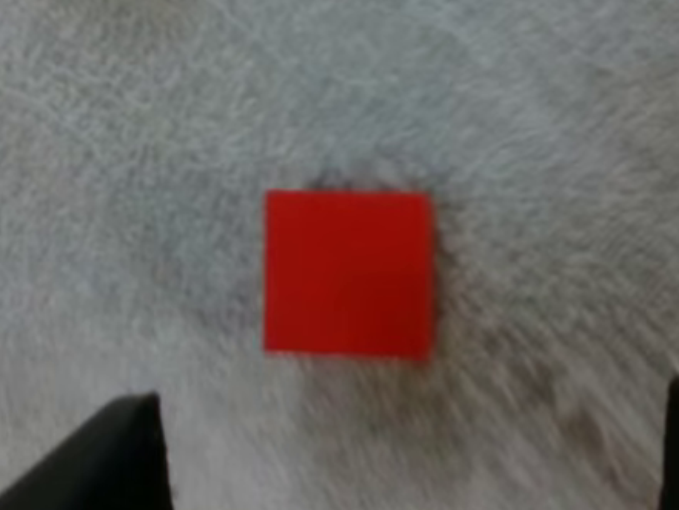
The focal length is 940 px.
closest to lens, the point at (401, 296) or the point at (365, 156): The point at (401, 296)
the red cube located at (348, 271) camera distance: 23 cm
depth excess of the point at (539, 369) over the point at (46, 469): 16 cm
